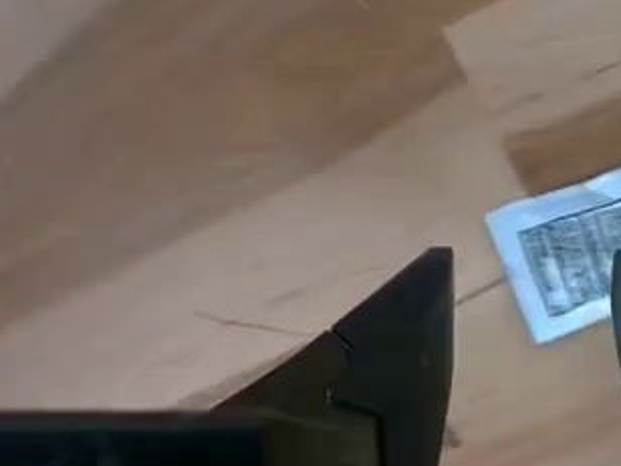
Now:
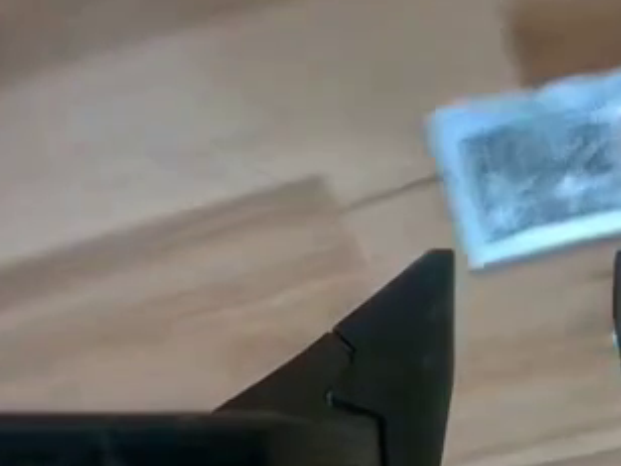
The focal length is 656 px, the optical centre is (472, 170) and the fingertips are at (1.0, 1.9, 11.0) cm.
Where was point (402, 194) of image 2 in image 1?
[480, 295]
